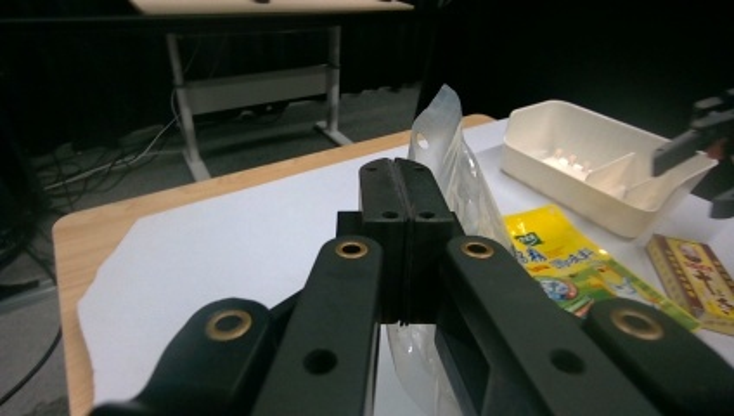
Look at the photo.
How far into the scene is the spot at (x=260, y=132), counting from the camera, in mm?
It's 2124 mm away.
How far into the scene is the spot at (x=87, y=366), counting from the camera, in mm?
It's 301 mm away.
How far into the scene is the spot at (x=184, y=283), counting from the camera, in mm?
It's 361 mm away.
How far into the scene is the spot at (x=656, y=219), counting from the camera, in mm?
It's 471 mm away.
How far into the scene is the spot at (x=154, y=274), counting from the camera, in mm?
It's 367 mm away.
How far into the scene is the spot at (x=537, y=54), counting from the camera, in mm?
It's 1148 mm away.
